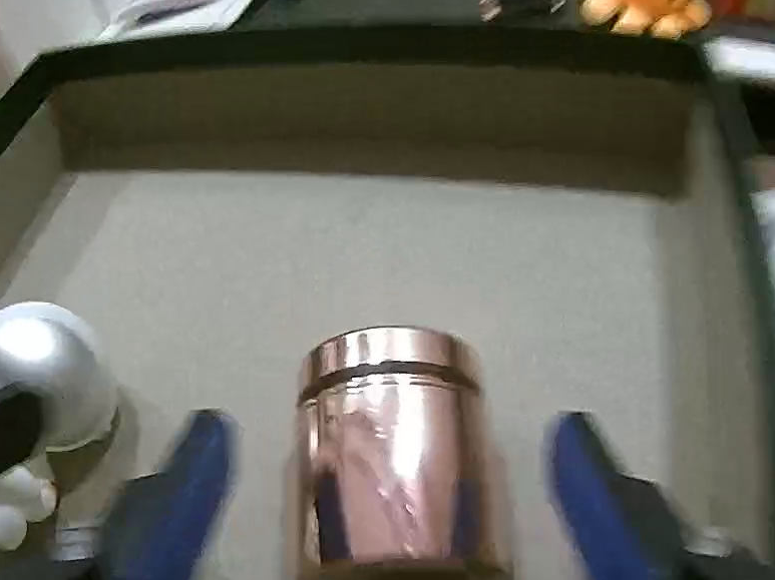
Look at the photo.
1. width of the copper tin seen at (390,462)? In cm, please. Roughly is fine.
4cm
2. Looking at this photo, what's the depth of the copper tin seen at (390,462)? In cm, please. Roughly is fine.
12cm
